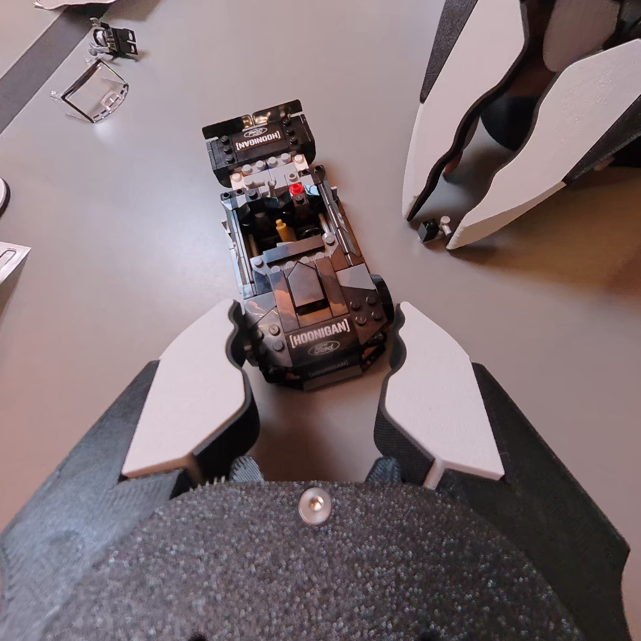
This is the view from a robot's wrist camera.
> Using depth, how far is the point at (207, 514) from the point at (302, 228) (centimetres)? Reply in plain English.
From the point at (207, 514) to the point at (302, 228) it is 14.7 centimetres.
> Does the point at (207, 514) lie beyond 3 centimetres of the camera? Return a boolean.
true
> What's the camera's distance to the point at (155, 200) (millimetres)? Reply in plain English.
In camera coordinates, the point at (155, 200) has a depth of 193 millimetres.
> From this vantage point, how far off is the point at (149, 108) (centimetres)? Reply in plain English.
In camera coordinates, the point at (149, 108) has a depth of 22.3 centimetres.
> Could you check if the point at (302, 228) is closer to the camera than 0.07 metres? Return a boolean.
false
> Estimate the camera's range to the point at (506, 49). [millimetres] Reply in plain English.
From where the picture was taken, the point at (506, 49) is about 108 millimetres away.
